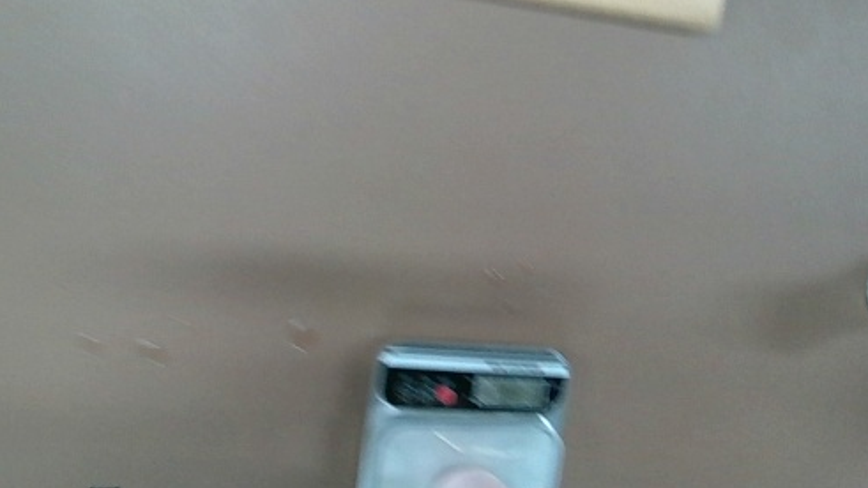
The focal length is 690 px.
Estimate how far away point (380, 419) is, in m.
0.50
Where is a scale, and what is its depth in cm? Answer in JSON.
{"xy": [455, 409], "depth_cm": 50.6}
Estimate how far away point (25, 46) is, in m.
0.43
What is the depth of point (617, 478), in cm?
56.2
